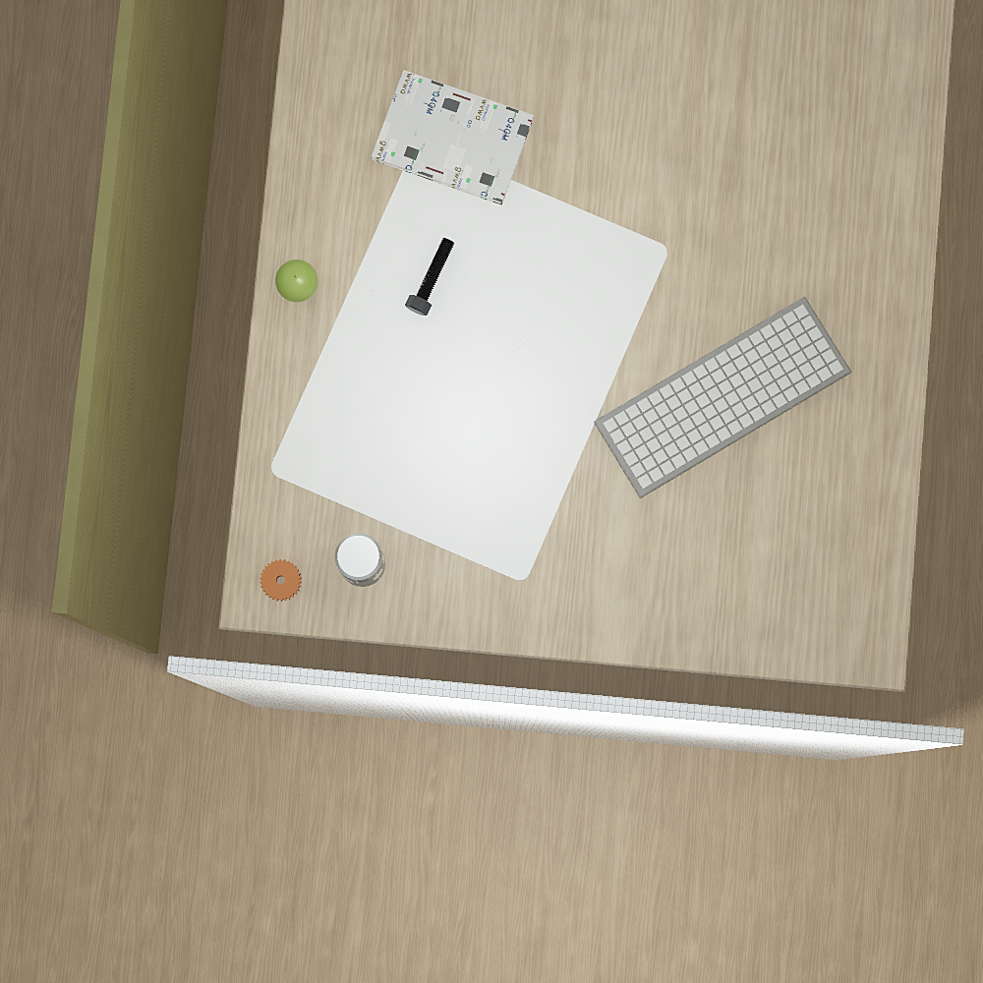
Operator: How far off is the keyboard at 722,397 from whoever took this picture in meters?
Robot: around 3.73 m
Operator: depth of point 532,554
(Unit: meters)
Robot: around 3.72 m
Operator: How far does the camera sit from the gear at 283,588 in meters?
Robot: around 3.70 m
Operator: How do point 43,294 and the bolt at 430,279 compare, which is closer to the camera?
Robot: the bolt at 430,279
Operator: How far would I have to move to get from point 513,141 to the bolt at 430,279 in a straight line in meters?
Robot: around 0.24 m
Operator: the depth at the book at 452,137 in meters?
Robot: around 3.77 m
